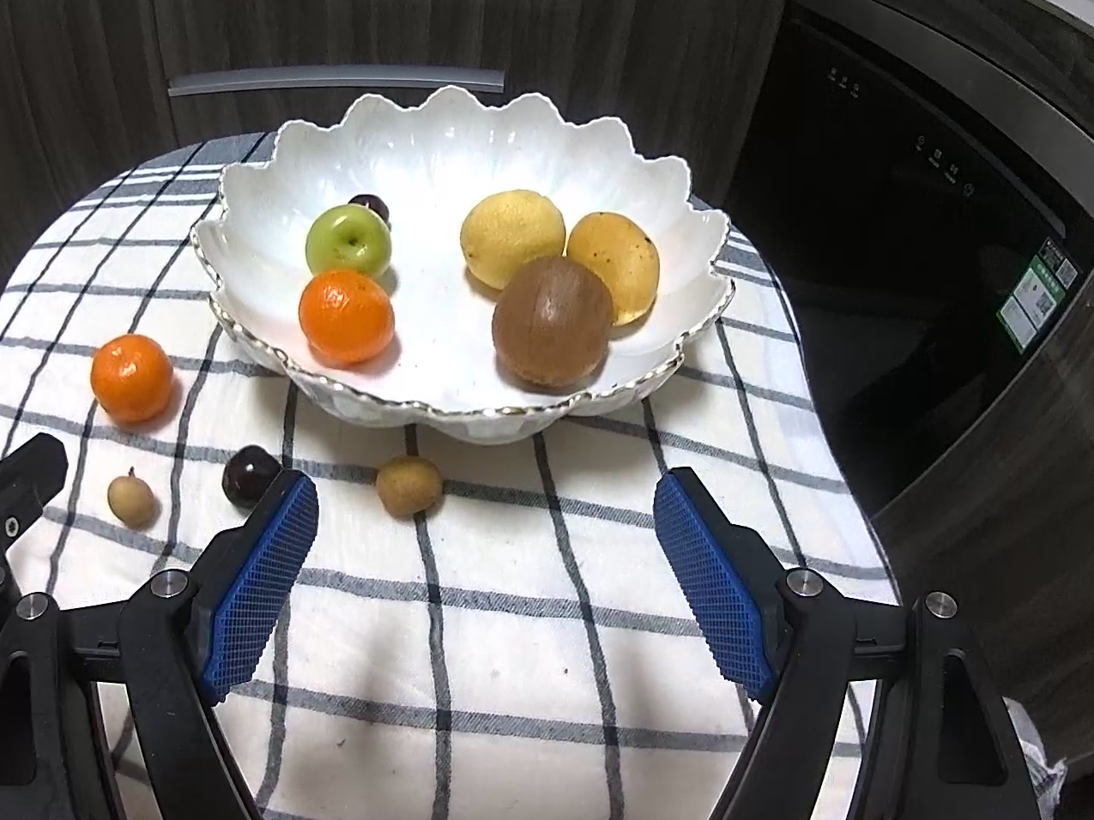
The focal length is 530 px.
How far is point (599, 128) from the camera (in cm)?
35.1
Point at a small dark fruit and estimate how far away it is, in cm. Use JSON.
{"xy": [250, 471], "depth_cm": 20.1}
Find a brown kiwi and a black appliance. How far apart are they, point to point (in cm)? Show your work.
Brown kiwi: at (555, 312), depth ≈ 23.5 cm
Black appliance: at (927, 212), depth ≈ 36.7 cm
Offset in the image plane ≈ 41.2 cm
Depth offset = 36.7 - 23.5 = 13.2 cm
Straight-line distance = √(offset in the image plane² + depth offset²) = √(41.2² + 13.2²) = 43.3 cm
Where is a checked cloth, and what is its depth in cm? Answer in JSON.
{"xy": [493, 672], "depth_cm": 17.0}
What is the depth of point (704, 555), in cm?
8.7
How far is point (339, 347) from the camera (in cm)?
24.1
